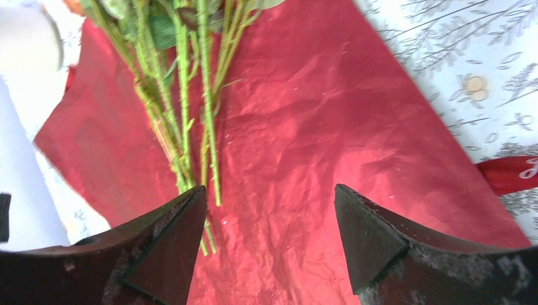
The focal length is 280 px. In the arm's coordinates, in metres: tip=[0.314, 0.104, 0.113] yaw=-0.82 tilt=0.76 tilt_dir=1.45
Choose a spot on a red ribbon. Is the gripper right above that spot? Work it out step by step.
Red ribbon: pixel (507, 173)
Going straight down, the gripper lands at: (336, 143)
Error right in the image ≈ 0.117 m
Error up in the image ≈ -0.002 m
Image right, in the arm's axes = (cos(yaw), sin(yaw)) = (cos(-0.82), sin(-0.82)) = (0.682, -0.731)
Image up, in the arm's axes = (-sin(yaw), cos(yaw)) = (0.731, 0.682)
Move = error right * image right + error up * image up = 0.117 * (0.682, -0.731) + (-0.002) * (0.731, 0.682) = (0.078, -0.087) m
Goal = tip + move = (0.314, 0.104) + (0.078, -0.087) = (0.392, 0.017) m
Distance to move = sqrt(0.078^2 + (-0.087)^2) = 0.117 m
Lined up (within 0.02 m)? 0.117 >= 0.02, so no
